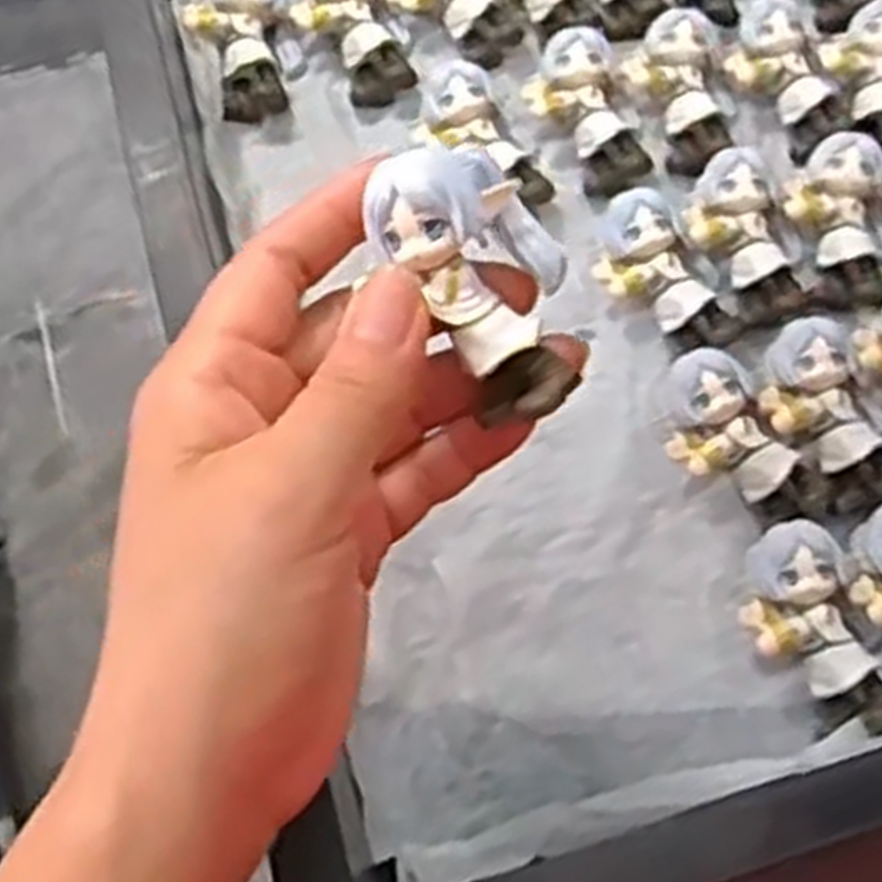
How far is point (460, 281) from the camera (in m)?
0.278
